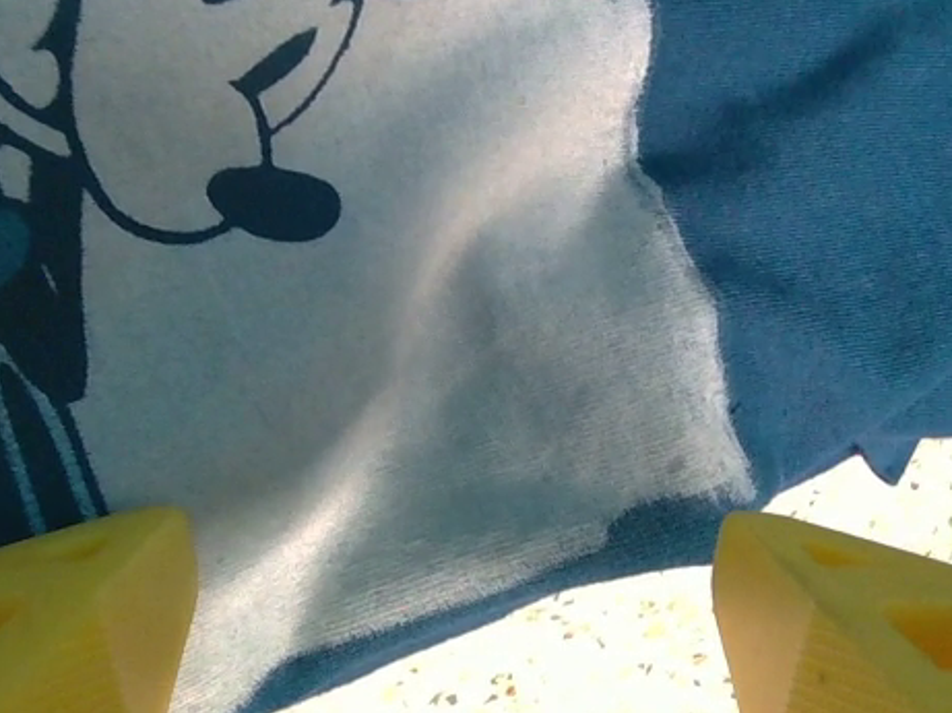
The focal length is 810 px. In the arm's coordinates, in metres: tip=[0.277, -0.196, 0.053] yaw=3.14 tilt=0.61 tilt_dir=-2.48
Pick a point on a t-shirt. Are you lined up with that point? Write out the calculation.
T-shirt: at (449, 176)
Where the gripper would land, going straight down: (383, 491)
Offset right in the image ≈ 0.009 m
Offset up in the image ≈ 0.043 m
Image right, in the arm's axes = (cos(yaw), sin(yaw)) = (cos(3.14), sin(3.14)) = (-1.000, 0.002)
Image up, in the arm's axes = (-sin(yaw), cos(yaw)) = (-0.002, -1.000)
Move = offset right * image right + offset up * image up = 0.009 * (-1.000, 0.002) + 0.043 * (-0.002, -1.000) = (-0.009, -0.043) m
New position = tip + move = (0.277, -0.196) + (-0.009, -0.043) = (0.268, -0.239) m
Length of the move = sqrt((-0.009)^2 + (-0.043)^2) = 0.044 m
Lined up (within 0.02 m)? 0.044 >= 0.02, so no
